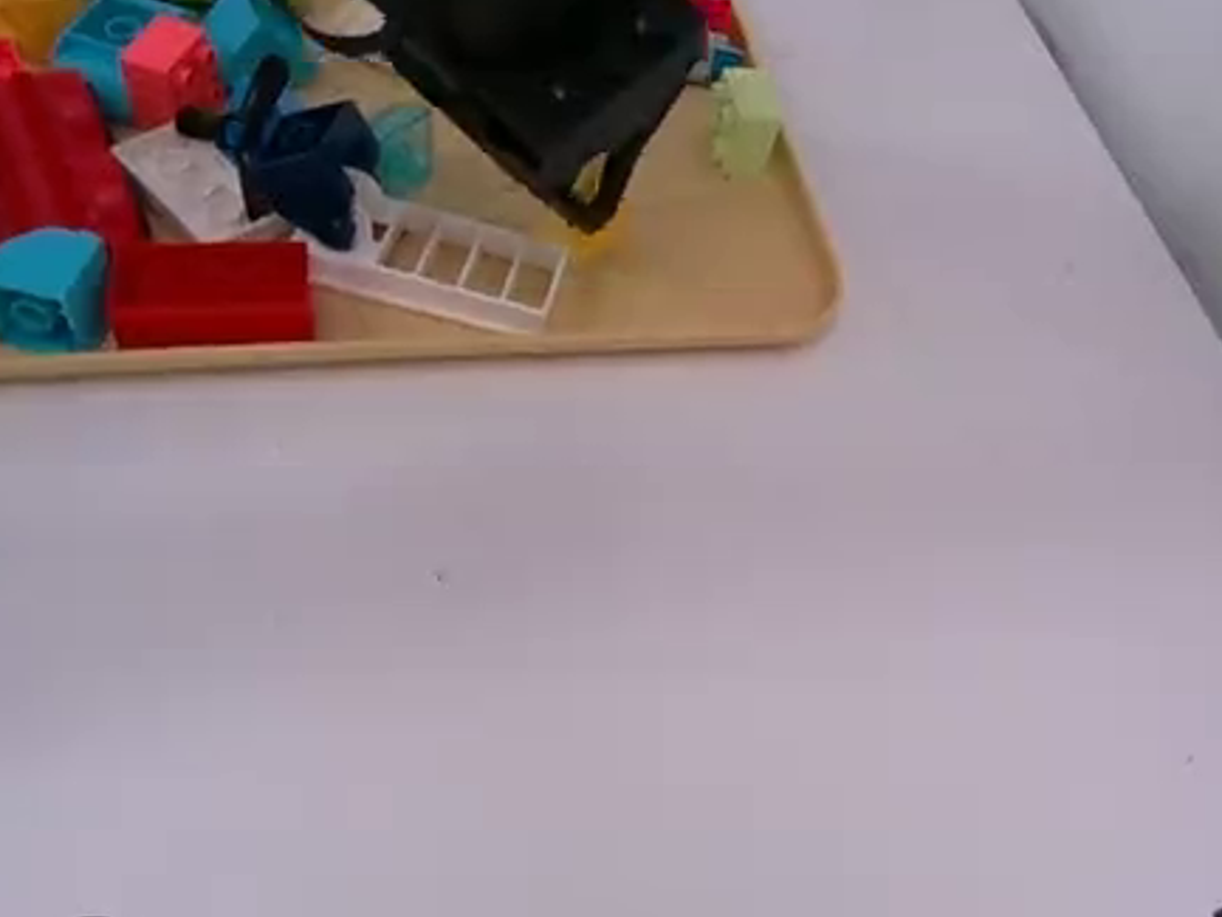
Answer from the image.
1. If the pale green block at (749, 122) got shoved away from the plain red block at (176, 292), would it move to the right from the camera's view?
yes
2. To bring the pale green block at (749, 122) toward the plain red block at (176, 292), should the gripper drag it rightward in the image?
no
